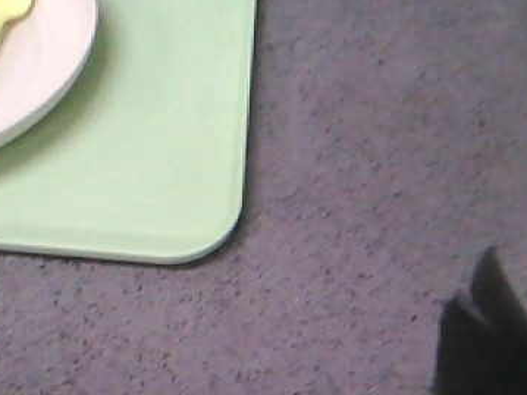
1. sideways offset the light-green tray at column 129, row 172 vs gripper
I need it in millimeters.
33 to the left
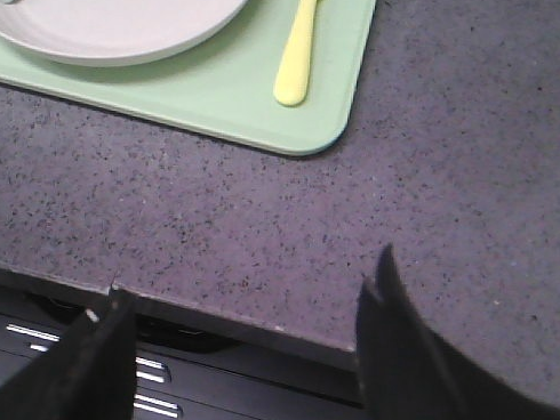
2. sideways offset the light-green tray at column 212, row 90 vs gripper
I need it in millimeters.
17 to the left
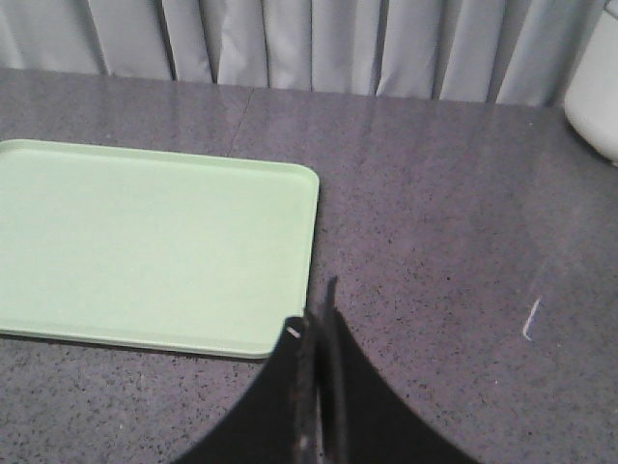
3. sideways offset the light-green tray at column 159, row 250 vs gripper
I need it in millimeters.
137 to the left
